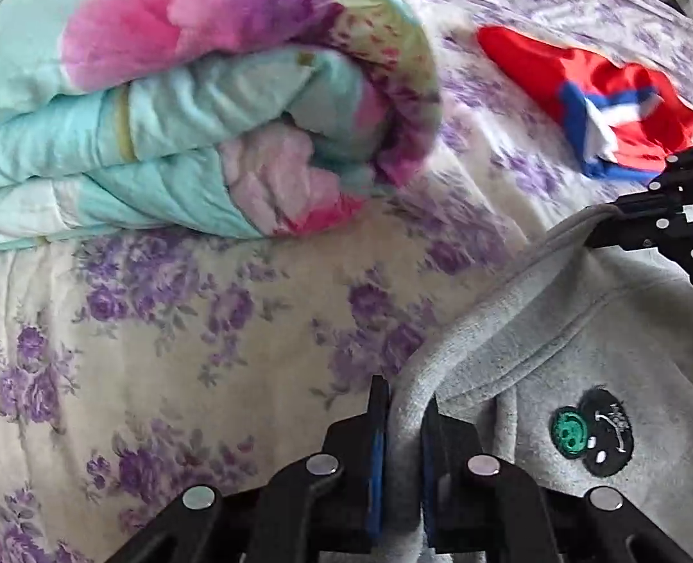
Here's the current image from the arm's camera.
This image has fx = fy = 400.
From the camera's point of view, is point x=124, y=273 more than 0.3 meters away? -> No
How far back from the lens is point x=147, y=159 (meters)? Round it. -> Around 0.14 meters.
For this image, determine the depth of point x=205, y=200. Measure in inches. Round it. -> About 6 inches from the camera.
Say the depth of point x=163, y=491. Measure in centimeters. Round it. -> About 12 centimeters from the camera.
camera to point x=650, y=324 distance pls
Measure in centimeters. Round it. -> It's about 17 centimeters away.
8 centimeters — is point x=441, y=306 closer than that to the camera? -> No
